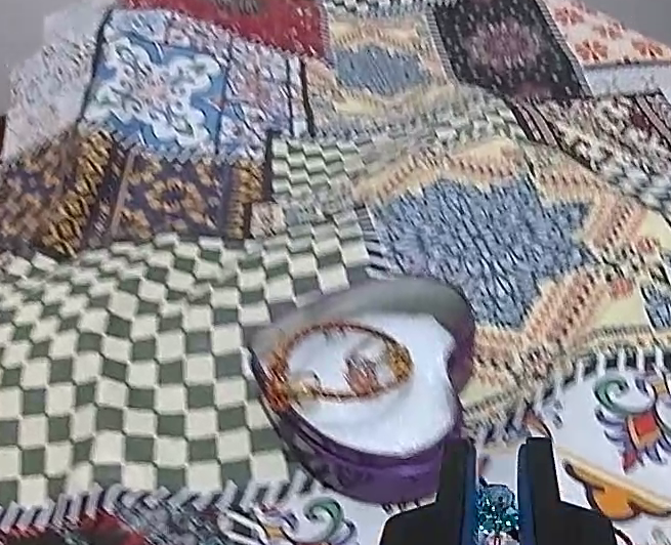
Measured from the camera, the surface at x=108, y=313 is 12.5 inches away.
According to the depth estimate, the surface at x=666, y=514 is 7.4 inches from the camera.
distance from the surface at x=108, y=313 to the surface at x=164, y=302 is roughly 1.3 inches
